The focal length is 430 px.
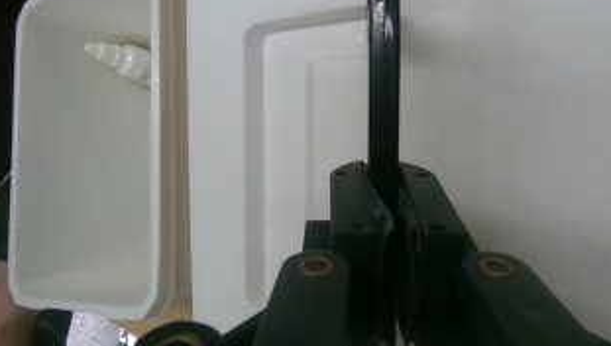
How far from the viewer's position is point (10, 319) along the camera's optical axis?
0.494 m

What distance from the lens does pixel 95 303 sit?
287 millimetres

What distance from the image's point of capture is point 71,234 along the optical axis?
37.9 cm

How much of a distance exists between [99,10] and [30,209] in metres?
0.169

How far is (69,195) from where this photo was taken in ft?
1.252

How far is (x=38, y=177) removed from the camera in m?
0.365

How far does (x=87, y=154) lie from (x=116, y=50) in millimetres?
96

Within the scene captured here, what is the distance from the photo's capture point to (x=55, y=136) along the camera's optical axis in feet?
1.241

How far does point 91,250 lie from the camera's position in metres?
0.386

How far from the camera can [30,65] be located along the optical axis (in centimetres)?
36.7

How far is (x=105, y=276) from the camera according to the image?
374 mm

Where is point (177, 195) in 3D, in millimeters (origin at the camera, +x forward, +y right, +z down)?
(263, -76, 13)

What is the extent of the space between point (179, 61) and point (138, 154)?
0.193 m

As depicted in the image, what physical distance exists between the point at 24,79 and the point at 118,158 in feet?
0.320

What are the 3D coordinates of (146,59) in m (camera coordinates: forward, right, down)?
(0.399, -0.143, -0.102)

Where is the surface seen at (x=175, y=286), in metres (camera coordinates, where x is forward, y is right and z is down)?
(0.259, -0.076, 0.067)

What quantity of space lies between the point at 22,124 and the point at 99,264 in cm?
12.9
